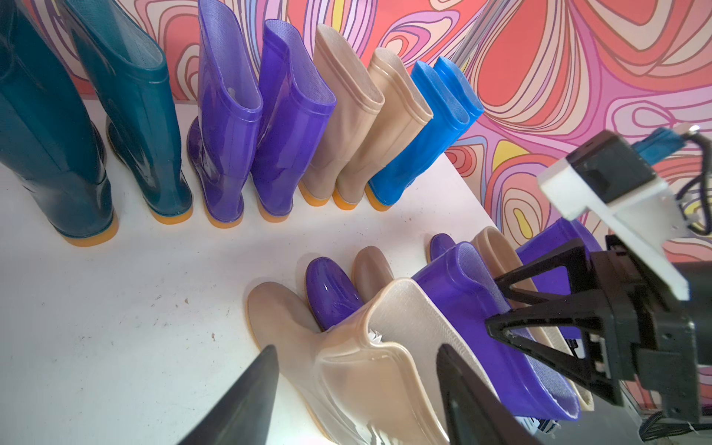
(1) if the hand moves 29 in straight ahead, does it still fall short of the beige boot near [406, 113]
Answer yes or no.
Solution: No.
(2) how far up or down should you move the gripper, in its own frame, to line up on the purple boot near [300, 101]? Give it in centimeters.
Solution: It's 7.2 cm up in the gripper's frame.
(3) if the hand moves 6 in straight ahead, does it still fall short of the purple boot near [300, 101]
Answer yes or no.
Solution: Yes.
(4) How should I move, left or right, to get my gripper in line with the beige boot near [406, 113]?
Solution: Right.
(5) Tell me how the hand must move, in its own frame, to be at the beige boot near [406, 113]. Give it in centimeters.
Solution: You'd move 7.7 cm right, 5.0 cm up and 35.1 cm forward.
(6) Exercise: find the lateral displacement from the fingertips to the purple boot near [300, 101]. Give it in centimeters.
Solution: For the purple boot near [300, 101]: 6.3 cm left.
